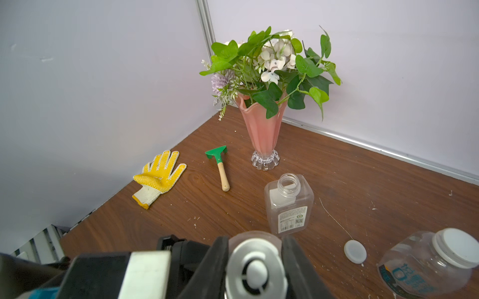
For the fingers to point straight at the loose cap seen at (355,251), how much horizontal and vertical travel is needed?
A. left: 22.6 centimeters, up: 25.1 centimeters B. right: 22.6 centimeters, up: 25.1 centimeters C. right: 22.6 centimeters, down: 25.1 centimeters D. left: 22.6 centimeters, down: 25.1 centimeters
C
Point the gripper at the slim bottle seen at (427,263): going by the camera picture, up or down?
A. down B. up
A
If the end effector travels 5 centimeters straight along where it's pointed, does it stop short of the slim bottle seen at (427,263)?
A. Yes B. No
A
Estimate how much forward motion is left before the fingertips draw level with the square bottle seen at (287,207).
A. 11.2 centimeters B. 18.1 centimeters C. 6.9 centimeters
B
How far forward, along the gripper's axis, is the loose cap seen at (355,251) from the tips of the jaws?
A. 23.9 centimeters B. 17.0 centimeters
B
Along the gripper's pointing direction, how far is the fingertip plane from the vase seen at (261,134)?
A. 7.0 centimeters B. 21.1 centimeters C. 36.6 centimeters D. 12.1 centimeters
C
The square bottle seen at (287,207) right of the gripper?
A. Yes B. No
A
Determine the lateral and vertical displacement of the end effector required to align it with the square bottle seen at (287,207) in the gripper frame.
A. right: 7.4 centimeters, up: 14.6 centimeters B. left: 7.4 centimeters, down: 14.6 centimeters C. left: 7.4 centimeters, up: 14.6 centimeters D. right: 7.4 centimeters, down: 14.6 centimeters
D
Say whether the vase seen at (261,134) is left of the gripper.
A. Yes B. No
B
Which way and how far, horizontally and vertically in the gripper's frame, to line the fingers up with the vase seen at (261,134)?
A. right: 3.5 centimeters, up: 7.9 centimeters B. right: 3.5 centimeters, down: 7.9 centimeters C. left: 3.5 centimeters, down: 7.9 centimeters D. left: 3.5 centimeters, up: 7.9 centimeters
B
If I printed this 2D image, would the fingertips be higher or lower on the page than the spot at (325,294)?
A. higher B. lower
A
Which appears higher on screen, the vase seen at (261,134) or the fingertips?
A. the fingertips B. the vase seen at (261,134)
B
